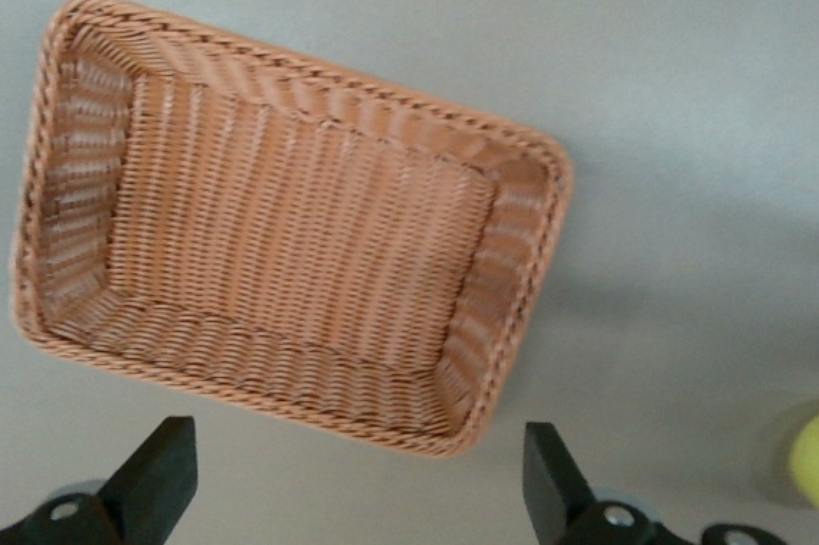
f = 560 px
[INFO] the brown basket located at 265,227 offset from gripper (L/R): 9.0 cm left
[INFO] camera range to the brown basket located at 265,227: 42.6 cm
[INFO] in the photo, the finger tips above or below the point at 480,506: above
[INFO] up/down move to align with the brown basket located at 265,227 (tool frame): 4.9 cm up
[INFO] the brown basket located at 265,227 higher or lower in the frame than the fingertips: higher
